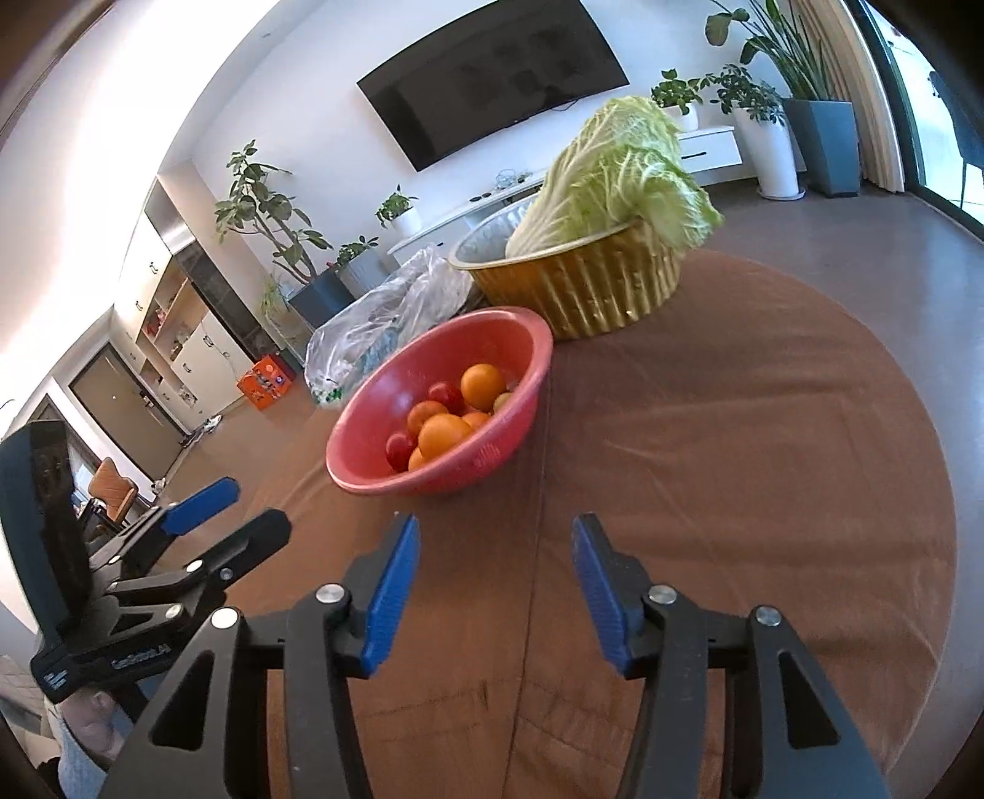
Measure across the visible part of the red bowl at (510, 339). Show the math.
True size ≈ 17.3 cm
Opposite edges: (346, 490), (549, 328)
Size in pixels = √((549 − 346)² + (490 − 328)²) = 260 px
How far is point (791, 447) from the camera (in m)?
0.160
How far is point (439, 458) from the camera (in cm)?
20.6
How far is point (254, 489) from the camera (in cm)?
176.4
